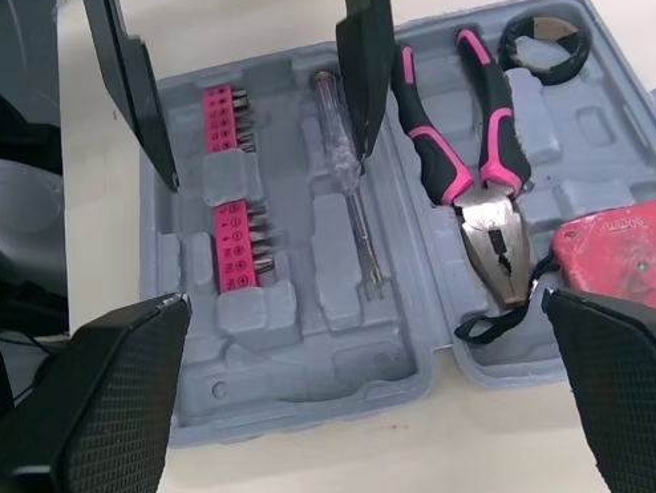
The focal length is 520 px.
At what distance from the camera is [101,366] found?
0.212 feet

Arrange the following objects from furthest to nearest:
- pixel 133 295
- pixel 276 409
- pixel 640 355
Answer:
pixel 133 295 → pixel 276 409 → pixel 640 355

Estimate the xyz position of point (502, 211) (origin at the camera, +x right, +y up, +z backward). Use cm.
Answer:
(7.6, 1.5, -22.9)

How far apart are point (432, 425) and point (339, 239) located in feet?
0.29

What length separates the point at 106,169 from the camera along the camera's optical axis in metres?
0.30

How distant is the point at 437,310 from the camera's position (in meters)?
0.21

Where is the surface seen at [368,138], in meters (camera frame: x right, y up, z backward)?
(0.015, 0.042, -0.204)

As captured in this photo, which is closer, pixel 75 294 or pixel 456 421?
pixel 456 421

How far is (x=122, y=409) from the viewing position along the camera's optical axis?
6.7 cm

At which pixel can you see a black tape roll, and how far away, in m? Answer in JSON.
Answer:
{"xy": [547, 47], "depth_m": 0.280}

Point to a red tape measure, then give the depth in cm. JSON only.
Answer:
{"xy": [640, 259], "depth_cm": 21.0}

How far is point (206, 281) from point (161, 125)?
0.07 m

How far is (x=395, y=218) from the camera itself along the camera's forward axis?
23.3 cm

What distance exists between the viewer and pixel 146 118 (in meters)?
0.19

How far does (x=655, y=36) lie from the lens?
0.979 feet

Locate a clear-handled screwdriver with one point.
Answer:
[347, 172]

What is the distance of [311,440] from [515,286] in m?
0.11

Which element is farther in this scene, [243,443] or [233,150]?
[233,150]

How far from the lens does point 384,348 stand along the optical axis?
0.719 feet

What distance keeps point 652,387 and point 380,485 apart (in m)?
0.16
